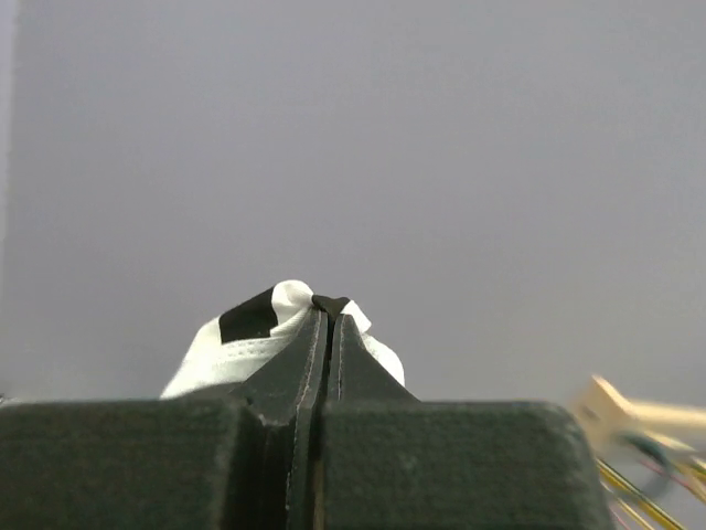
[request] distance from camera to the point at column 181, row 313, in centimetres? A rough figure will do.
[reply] 63 centimetres
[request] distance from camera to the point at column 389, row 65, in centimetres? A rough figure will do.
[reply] 49 centimetres
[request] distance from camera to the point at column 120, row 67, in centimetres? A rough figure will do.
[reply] 48 centimetres
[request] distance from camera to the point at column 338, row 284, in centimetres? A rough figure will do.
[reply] 61 centimetres
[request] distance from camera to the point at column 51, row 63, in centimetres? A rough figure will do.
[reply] 48 centimetres
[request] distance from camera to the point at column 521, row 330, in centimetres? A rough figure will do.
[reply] 66 centimetres
